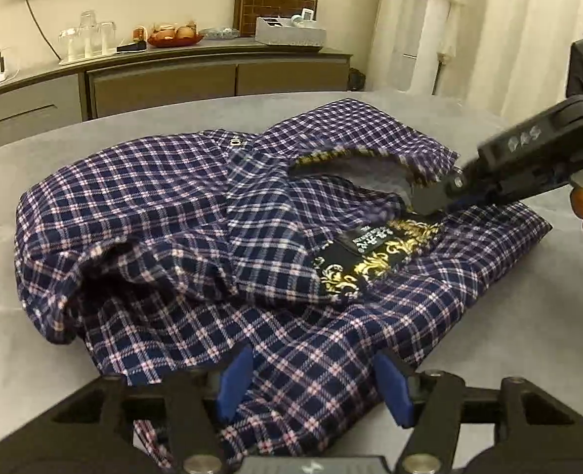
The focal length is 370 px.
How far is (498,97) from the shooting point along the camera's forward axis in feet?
5.35

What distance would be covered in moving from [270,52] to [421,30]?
2.615ft

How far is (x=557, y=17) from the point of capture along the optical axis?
1.16 meters

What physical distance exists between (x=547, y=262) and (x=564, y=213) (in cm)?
15.1

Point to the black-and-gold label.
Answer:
[374, 254]

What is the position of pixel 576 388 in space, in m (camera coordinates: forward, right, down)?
(0.170, 0.182, 0.093)

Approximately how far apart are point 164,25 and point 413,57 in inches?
48.54

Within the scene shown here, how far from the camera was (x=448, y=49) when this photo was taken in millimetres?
1682

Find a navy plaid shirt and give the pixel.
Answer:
(173, 211)

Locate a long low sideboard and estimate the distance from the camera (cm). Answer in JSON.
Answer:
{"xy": [152, 83], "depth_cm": 124.3}

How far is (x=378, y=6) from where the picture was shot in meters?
1.85

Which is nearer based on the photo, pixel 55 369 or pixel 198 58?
pixel 55 369

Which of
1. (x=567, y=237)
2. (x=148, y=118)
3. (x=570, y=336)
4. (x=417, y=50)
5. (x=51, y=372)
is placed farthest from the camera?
(x=417, y=50)

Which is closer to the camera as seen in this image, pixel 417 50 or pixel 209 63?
pixel 209 63

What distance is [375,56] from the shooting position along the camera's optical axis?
181.7cm

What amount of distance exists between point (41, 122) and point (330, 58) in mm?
1239

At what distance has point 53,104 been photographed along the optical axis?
1103mm

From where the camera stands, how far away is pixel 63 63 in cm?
113.3

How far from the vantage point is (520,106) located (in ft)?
4.96

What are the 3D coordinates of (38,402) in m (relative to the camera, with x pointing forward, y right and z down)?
(0.147, -0.136, 0.082)
